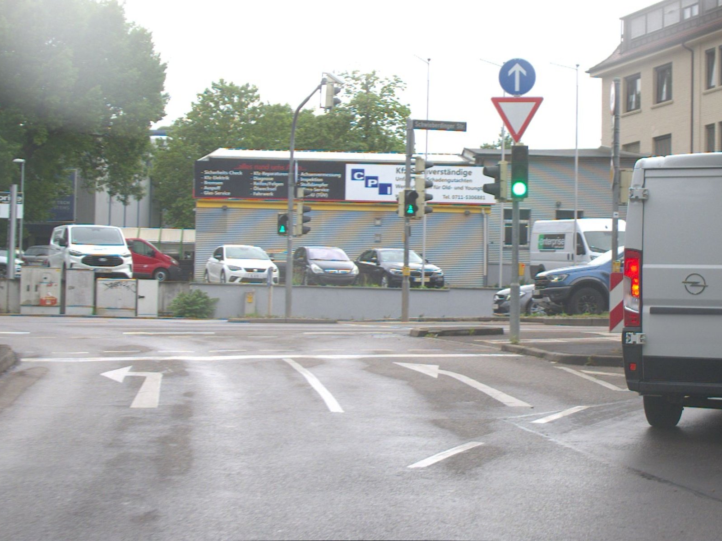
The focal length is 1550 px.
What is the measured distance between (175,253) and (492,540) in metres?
59.0

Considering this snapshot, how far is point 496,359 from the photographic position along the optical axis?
766 inches

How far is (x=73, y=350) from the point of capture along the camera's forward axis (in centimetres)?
2026

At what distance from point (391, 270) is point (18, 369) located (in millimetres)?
31348

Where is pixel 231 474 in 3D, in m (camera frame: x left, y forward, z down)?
(0.81, 9.66, 1.27)

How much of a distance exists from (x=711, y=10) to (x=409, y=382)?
5381 centimetres

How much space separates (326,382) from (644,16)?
59.4 m

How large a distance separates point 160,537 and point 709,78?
2394 inches

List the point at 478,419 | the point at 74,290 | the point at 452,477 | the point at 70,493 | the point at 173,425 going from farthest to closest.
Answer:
the point at 74,290 > the point at 478,419 > the point at 173,425 > the point at 452,477 > the point at 70,493

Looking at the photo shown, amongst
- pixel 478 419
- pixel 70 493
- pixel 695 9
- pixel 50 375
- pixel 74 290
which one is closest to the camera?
pixel 70 493

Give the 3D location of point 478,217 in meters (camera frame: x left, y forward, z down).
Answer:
(-4.88, 64.41, -2.22)

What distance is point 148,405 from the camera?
43.7 ft

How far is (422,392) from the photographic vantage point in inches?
592

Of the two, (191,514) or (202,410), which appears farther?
(202,410)

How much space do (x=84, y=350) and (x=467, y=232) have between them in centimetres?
4488

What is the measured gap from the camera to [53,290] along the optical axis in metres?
44.2

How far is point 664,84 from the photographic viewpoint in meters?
69.7

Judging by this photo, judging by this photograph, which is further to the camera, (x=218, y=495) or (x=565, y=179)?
(x=565, y=179)

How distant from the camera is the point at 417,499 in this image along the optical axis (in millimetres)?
8830

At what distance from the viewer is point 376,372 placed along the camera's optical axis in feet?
56.4

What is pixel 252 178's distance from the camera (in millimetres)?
64127

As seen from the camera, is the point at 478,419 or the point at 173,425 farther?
the point at 478,419

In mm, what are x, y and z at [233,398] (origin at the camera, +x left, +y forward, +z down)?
(1180, 14249, 1177)
